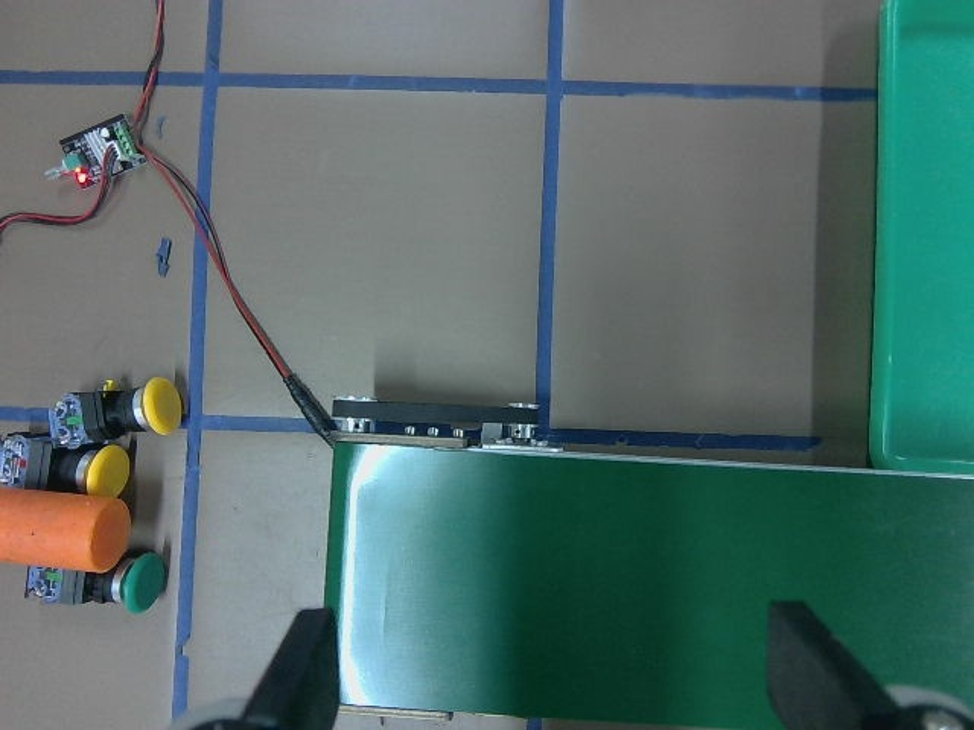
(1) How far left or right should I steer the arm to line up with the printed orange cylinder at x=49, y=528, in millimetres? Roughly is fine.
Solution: Best guess: 281 mm to the left.
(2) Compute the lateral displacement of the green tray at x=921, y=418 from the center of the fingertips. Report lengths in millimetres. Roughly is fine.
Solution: I'd say 273 mm to the right.
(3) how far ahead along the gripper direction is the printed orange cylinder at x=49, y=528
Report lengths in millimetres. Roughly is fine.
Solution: The printed orange cylinder at x=49, y=528: 255 mm.
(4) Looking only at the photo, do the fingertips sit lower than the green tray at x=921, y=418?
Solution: Yes.
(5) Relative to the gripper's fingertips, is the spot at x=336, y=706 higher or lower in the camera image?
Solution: The spot at x=336, y=706 is lower in the camera image.
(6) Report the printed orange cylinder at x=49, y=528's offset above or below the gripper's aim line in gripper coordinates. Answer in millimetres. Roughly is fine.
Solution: It's 69 mm down in the gripper's frame.
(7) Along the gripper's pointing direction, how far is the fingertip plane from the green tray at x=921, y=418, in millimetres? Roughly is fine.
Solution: About 314 mm.
